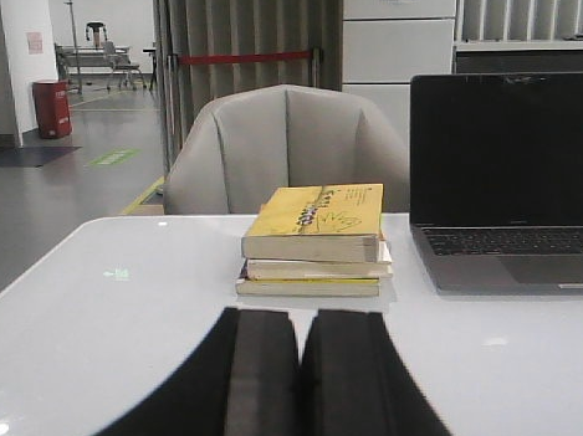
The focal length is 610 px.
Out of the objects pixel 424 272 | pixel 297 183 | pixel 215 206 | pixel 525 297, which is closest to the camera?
pixel 525 297

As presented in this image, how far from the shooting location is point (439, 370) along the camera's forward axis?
0.512m

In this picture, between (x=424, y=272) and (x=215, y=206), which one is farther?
(x=215, y=206)

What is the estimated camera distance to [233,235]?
2.867ft

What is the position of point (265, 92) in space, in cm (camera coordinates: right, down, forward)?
(-5.5, -26.6, 129.4)

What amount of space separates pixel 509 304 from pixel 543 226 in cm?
26.1

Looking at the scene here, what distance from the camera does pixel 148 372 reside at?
1.735 feet

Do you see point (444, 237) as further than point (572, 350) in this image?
Yes

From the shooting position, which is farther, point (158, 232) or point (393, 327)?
point (158, 232)

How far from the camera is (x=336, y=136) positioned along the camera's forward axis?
123.2cm

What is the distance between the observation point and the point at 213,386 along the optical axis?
0.088m

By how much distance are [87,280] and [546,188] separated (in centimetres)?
62.1

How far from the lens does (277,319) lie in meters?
0.114

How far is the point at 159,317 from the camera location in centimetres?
63.2

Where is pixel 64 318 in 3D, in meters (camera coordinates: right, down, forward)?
(-0.235, 0.104, 0.638)

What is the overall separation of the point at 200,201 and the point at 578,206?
26.29 inches

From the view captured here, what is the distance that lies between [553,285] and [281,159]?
2.401 feet

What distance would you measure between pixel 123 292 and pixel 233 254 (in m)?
0.158

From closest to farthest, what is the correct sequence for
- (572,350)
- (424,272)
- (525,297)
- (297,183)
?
(572,350)
(525,297)
(424,272)
(297,183)

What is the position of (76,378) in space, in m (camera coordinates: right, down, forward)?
(-0.182, 0.136, 0.524)

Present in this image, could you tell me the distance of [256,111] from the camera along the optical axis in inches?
50.25

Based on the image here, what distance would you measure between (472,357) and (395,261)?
0.235m

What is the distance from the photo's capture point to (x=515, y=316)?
604mm
